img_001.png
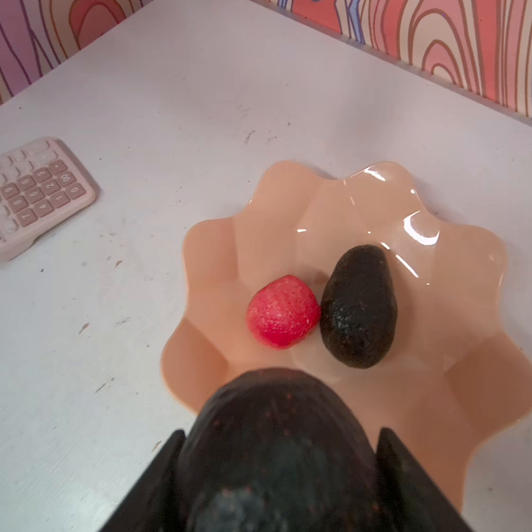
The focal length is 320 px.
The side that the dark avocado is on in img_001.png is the right.
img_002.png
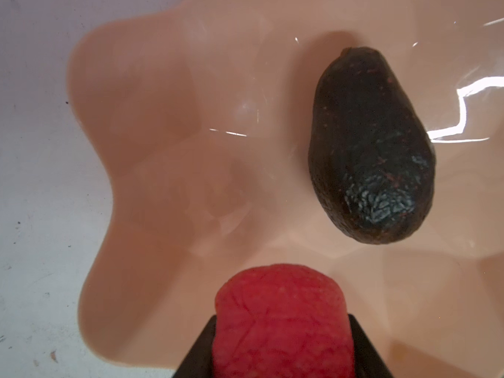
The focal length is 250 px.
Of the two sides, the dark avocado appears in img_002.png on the right.
